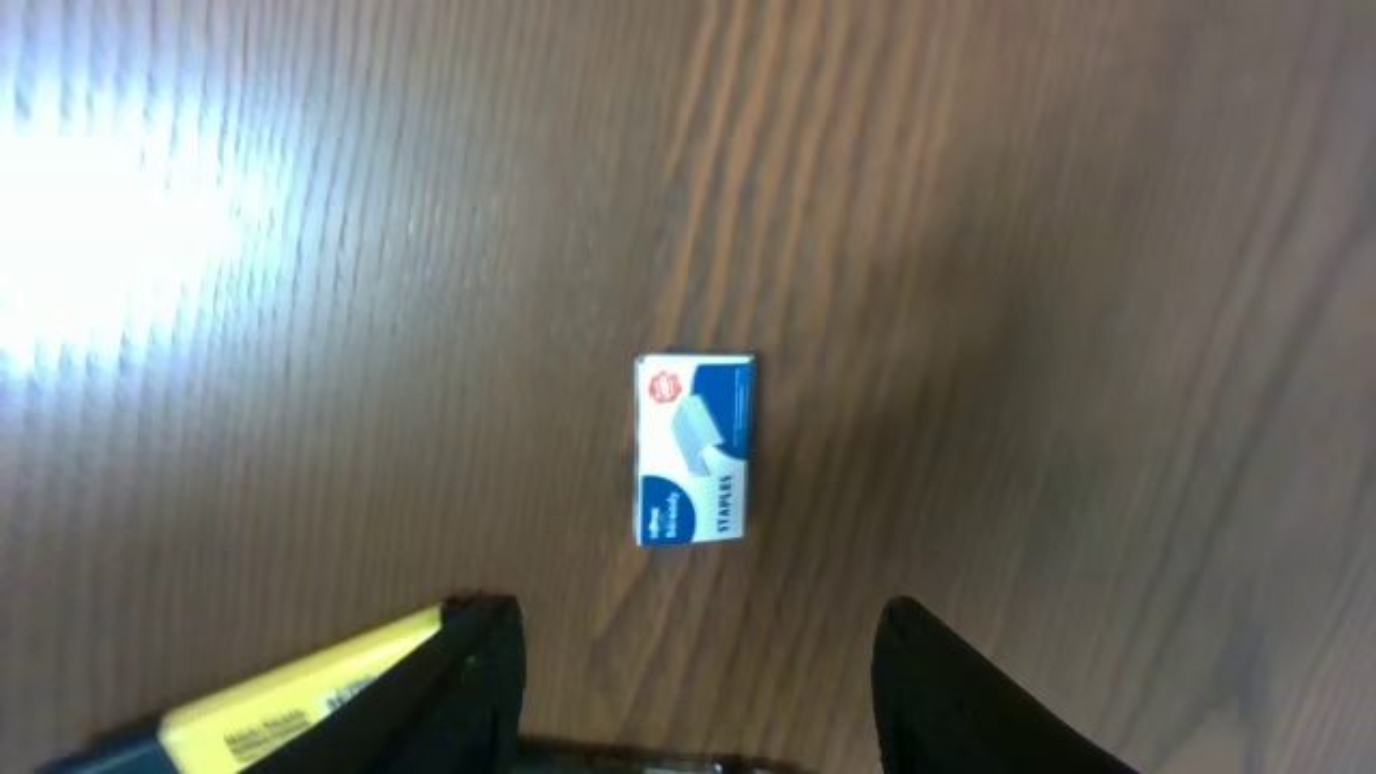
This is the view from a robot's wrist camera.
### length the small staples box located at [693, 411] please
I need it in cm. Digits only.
5.3

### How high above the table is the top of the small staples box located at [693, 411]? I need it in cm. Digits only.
1.7

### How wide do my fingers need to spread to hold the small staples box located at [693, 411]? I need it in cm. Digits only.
3.1

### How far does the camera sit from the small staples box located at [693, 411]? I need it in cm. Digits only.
18.9

